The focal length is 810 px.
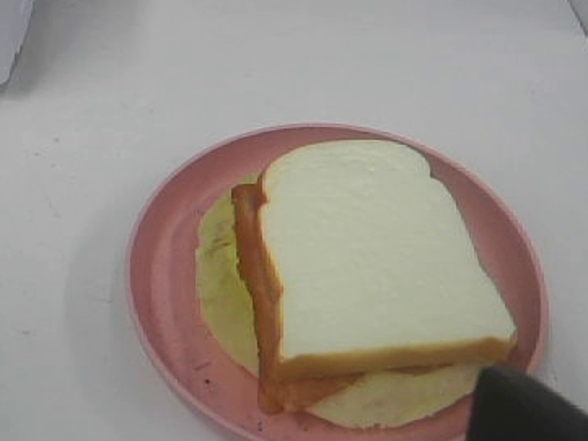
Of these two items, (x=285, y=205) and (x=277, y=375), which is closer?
(x=277, y=375)

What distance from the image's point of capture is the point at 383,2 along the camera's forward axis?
0.622 metres

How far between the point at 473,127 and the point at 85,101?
252mm

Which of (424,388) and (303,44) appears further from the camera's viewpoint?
(303,44)

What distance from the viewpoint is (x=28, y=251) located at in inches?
17.38

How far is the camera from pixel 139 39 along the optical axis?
0.574m

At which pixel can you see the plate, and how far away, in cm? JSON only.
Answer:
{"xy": [171, 331], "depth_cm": 40.5}

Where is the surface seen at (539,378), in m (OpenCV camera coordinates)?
(0.120, 0.078, 0.415)

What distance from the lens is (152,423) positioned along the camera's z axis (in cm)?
37.9

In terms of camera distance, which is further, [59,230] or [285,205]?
[59,230]

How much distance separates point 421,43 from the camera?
0.591 metres

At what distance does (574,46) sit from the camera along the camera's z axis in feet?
1.969

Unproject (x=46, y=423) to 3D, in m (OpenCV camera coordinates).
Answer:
(-0.116, 0.096, 0.375)

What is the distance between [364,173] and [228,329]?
107mm

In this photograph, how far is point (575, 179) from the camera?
0.510 metres

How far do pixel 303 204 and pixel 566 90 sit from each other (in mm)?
249

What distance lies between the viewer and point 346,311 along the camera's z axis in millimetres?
370

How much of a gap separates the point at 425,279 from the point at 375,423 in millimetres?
71
